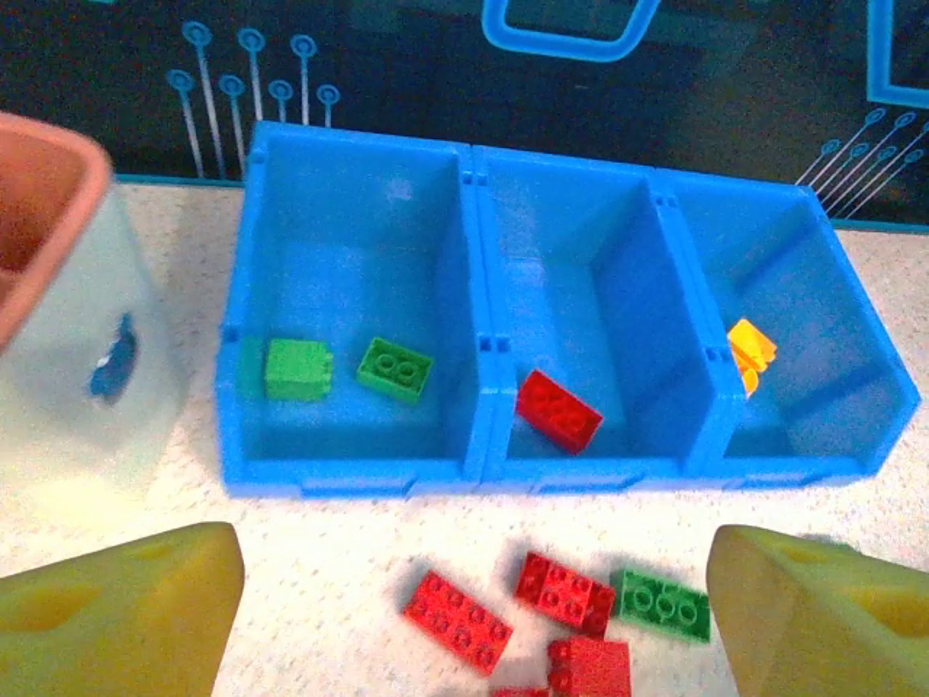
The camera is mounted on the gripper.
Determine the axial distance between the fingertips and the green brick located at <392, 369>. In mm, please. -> 294 millimeters.
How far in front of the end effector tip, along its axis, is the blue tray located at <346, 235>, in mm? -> 388 millimeters.
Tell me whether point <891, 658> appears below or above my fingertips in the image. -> Below.
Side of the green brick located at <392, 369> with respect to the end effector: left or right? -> Left.
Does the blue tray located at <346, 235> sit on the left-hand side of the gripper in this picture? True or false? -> True.
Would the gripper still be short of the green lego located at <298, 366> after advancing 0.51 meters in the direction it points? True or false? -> False.
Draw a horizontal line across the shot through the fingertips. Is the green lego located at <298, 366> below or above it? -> Above.
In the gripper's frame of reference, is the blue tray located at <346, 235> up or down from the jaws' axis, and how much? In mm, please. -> 57 millimeters down.
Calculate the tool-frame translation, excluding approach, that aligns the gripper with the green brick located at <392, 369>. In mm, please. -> 59 millimeters to the left; 130 millimeters down.
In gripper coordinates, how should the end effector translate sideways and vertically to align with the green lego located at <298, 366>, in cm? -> 12.0 centimeters to the left; 11.4 centimeters down.
